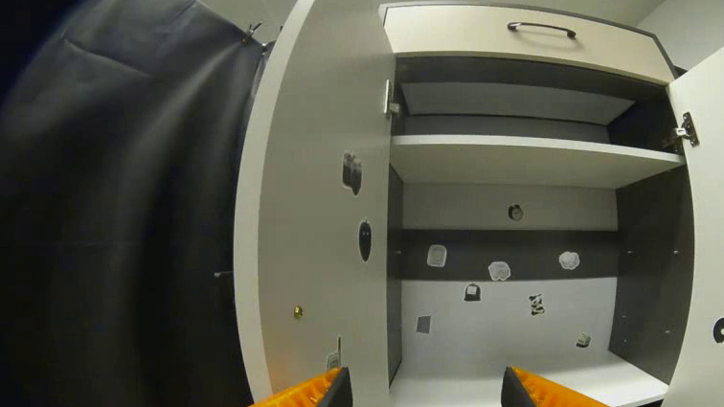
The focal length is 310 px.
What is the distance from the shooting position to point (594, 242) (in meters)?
0.519

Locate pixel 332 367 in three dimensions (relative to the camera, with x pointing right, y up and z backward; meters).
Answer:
(-0.027, -0.128, -0.187)

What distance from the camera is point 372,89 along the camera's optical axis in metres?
0.299

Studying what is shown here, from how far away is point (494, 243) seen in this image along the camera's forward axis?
579 mm

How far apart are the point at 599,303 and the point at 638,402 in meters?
0.313

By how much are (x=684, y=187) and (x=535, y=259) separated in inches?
13.89

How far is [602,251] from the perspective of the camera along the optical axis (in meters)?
0.510

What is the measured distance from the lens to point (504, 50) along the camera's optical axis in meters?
0.358

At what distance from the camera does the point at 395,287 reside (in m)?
0.551

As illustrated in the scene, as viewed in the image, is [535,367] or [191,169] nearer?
[535,367]

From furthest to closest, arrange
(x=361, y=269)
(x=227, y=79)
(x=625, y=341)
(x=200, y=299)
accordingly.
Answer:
1. (x=227, y=79)
2. (x=200, y=299)
3. (x=625, y=341)
4. (x=361, y=269)

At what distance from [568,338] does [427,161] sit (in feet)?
1.756

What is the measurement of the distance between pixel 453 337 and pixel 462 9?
0.720m

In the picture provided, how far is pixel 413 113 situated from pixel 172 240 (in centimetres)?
59.7

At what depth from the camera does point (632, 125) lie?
424mm

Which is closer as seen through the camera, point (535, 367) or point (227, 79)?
point (535, 367)

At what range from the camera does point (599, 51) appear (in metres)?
0.322

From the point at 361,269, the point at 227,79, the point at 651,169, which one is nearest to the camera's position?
the point at 361,269

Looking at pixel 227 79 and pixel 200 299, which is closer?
pixel 200 299

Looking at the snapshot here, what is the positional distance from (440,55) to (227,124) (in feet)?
1.861

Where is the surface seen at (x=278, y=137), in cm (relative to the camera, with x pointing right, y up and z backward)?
(-4.2, 3.7, -14.5)

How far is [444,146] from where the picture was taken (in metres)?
0.382

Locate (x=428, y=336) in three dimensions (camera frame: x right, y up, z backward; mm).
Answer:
(131, -319, -580)
